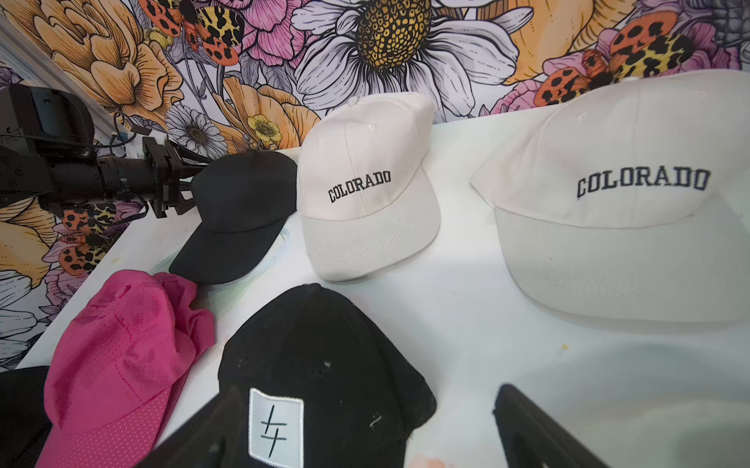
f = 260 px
<question>Left of the end effector or right of it, where's the black cap at (243, 189)?</question>
<answer>Left, that's it.</answer>
<question>After going 700 mm forward, am I still short of the black cap at (243, 189)?</question>
<answer>No</answer>
<question>In the approach direction, what's the distance between the fingertips and the pink cap at (134, 342)? No need to be exact.</question>
<answer>Roughly 137 mm.</answer>
